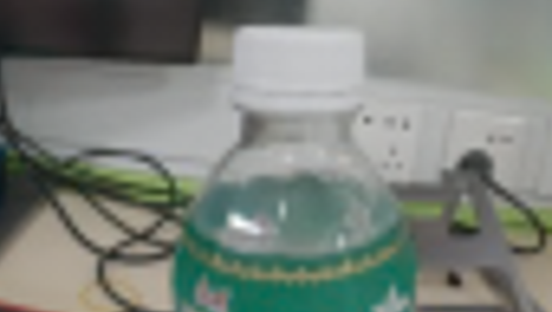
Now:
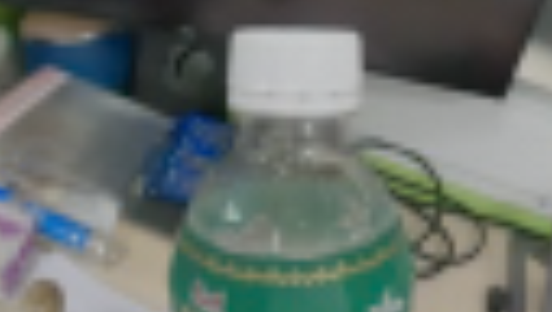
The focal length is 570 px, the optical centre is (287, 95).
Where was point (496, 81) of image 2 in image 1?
[187, 45]
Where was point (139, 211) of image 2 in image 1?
out of view
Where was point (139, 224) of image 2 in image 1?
out of view
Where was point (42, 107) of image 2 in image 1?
out of view
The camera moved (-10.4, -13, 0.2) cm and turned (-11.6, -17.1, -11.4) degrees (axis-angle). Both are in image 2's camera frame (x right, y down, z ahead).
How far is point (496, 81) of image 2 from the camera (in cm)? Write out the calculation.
In image 1: (187, 45)
Lens distortion: too large to triangulate
Depth by eye ≈ 46.8 cm
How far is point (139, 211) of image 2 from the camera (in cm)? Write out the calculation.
In image 1: out of view, so can't triangulate
Depth by eye ≈ 46.7 cm
